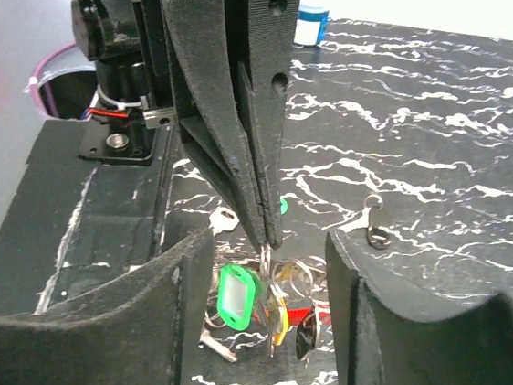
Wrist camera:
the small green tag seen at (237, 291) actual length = 32mm
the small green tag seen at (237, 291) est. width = 19mm
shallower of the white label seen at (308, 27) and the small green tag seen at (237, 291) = the small green tag
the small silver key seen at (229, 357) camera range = 281mm
